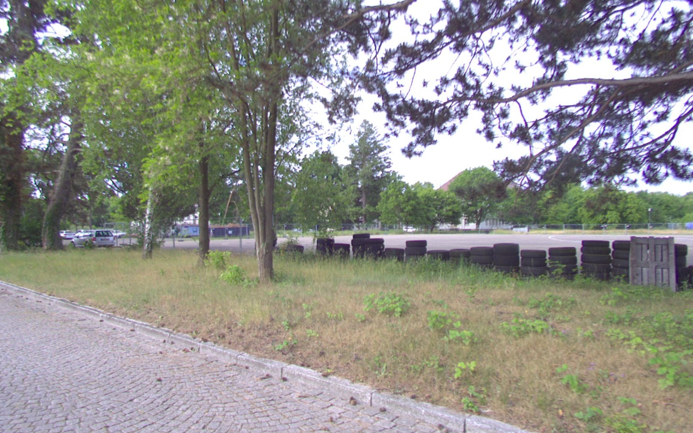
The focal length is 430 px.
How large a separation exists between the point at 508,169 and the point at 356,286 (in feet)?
13.1

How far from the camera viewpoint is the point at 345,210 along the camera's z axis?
14596mm

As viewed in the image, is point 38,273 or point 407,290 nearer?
point 407,290

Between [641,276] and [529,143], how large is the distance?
3.61 meters

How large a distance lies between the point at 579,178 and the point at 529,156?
106 cm

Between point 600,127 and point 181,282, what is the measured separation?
900cm

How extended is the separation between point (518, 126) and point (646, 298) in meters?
3.80

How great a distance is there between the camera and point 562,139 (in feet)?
26.3

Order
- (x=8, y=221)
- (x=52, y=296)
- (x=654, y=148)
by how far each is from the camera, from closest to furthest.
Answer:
(x=654, y=148)
(x=52, y=296)
(x=8, y=221)

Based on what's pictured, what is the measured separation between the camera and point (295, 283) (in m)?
9.15

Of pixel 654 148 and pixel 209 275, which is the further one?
pixel 209 275

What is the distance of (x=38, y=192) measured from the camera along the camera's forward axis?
86.6ft

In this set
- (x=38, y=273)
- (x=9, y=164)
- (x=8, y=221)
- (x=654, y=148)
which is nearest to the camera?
(x=654, y=148)

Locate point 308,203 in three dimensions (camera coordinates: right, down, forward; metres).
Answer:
(-1.23, -0.40, 13.85)

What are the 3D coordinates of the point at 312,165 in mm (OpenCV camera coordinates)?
(-928, -1308, 11429)

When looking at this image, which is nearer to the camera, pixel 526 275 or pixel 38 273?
pixel 526 275

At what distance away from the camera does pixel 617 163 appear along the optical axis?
323 inches

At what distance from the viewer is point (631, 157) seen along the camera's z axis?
8.87 metres

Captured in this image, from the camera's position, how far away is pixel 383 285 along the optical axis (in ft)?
29.3

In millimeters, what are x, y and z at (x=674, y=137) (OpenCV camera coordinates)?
(6213, -1452, 8543)

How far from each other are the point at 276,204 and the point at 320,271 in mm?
2084

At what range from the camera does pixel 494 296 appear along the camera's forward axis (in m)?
7.24

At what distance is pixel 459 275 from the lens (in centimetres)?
1071
